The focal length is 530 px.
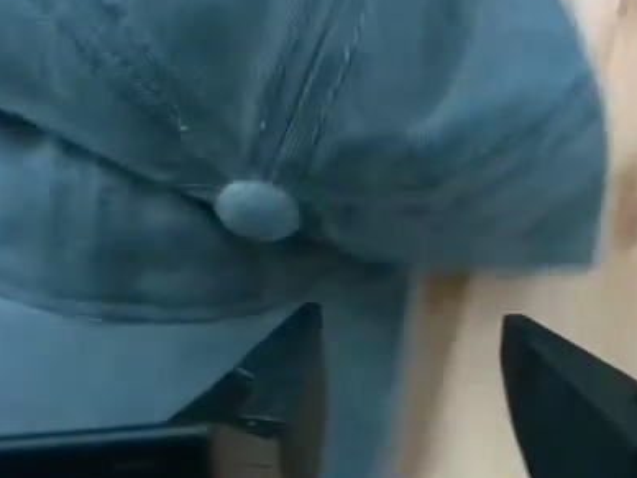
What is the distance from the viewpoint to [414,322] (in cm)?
18.6

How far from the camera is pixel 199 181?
0.141 meters

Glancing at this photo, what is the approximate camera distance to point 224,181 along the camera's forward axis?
0.141 meters

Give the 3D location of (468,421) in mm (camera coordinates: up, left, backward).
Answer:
(-65, -53, -182)

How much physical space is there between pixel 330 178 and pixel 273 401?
82mm

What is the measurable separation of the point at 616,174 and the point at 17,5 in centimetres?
21.3

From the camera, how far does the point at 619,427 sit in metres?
0.061

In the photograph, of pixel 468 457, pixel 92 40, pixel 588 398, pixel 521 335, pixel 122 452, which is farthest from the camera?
pixel 468 457

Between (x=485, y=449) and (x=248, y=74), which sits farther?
(x=485, y=449)

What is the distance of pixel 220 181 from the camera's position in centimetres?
14.1

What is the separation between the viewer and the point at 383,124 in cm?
12.9

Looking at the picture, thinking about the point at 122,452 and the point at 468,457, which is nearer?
the point at 122,452

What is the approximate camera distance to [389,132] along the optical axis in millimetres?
129

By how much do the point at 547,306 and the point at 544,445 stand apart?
125 mm

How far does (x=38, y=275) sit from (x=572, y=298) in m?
0.177

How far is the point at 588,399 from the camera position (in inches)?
2.65

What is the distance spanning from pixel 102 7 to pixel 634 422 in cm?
13.3

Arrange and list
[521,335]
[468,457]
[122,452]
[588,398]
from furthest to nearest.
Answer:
[468,457] > [521,335] > [588,398] > [122,452]

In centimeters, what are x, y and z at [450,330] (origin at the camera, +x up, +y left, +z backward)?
(-3.3, -4.8, -18.8)

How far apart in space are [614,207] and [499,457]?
0.372 feet

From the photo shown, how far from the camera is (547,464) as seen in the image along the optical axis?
0.081m

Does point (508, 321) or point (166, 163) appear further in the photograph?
point (166, 163)

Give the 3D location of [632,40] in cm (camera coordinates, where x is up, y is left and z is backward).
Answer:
(9.3, -14.7, -23.1)
